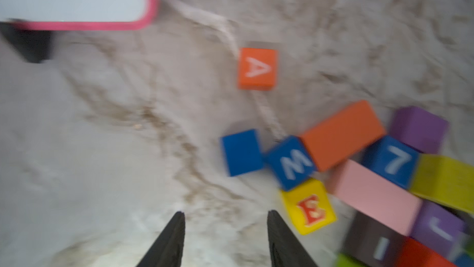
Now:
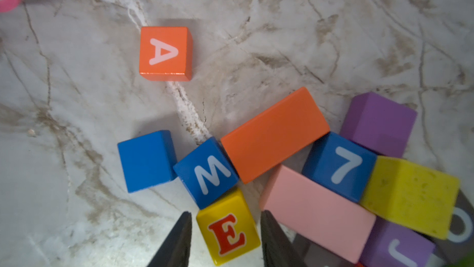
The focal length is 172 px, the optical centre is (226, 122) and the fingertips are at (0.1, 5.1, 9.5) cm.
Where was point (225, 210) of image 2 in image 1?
[308, 191]
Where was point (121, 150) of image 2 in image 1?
[225, 142]
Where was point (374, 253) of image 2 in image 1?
[419, 228]
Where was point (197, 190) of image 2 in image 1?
[285, 176]
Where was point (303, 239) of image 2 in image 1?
[364, 216]
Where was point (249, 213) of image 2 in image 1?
[326, 195]
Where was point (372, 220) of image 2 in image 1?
[416, 202]
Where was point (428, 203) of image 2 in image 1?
[463, 187]
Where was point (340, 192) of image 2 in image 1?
[393, 180]
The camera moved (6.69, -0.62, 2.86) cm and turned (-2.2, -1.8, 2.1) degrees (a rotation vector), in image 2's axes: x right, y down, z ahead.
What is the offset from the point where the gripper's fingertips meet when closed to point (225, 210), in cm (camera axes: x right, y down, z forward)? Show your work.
Match in image 1: (308, 191)
Lens distortion: small
Without the rotation = (308, 191) rotated by (2.2, 1.8, -2.1) degrees = (316, 181)
Disparity in x = 316 - 225 = 91 px
Pixels from centre = 316 - 226 = 90 px
Depth = (focal length × move right - pixels from centre × move ahead) / disparity = (172 × 6.69 - 90 × 2.86) / 91 = (1150.68 - 257.4) / 91 = 893.28 / 91 = 9.8 cm
Right of the camera ≈ -0.1 cm
Down from the camera ≈ 4.7 cm
Offset = (right, down, depth) - fingertips = (-0.1, 4.7, 9.8) - (0.1, 5.1, 9.5) = (-0.2, -0.4, 0.3) cm
Between the fingers? yes
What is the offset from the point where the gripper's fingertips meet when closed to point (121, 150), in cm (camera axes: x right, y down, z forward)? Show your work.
Match in image 1: (225, 142)
Lens distortion: small
Without the rotation = (225, 142) rotated by (2.2, 1.8, -2.1) degrees = (231, 135)
Disparity in x = 231 - 121 = 110 px
Pixels from centre = 231 - 226 = 5 px
Depth = (focal length × move right - pixels from centre × move ahead) / disparity = (172 × 6.69 - 5 × 2.86) / 110 = (1150.68 - 14.3) / 110 = 1136.38 / 110 = 10.3 cm
Right of the camera = (x - centre x) × depth / focal length = (121 - 226) × 10.3 / 172 = -6.3 cm
Down from the camera = (y - centre y) × depth / focal length = (150 - 122) × 10.3 / 172 = 1.7 cm
Offset = (right, down, depth) - fingertips = (-6.3, 1.7, 10.3) - (0.1, 5.1, 9.5) = (-6.4, -3.4, 0.8) cm
Between the fingers? no
